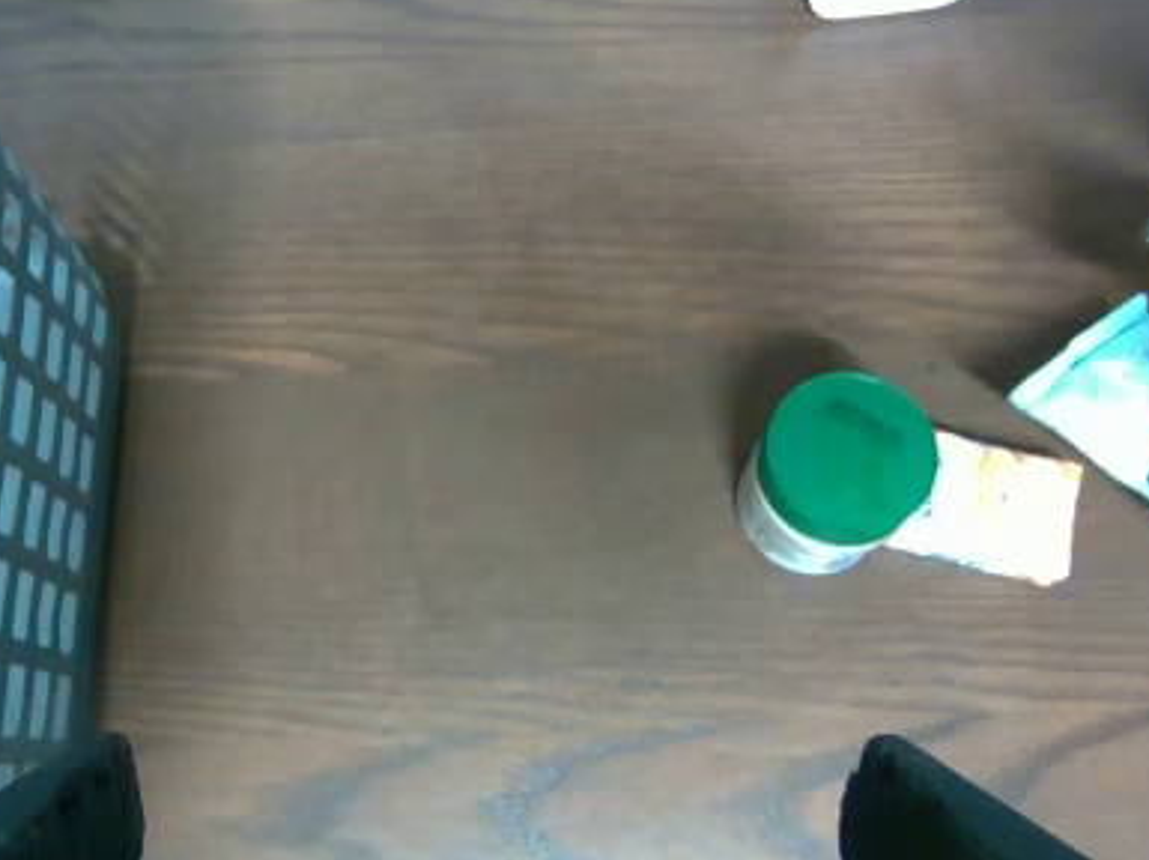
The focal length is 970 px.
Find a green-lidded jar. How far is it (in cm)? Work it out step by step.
Position in the image: (840, 476)
Edge pixels: (775, 413), (893, 531)
Span in the image = sqrt((893 - 775)^2 + (531 - 413)^2) = 167 px
Actual span ≈ 6.2 cm
Distance from the camera = focal length * actual span / span in the image = 970 * 6.2 / 167 = 36.0 cm
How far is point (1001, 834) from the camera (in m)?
0.072
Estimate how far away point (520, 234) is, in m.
0.511
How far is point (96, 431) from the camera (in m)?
0.455
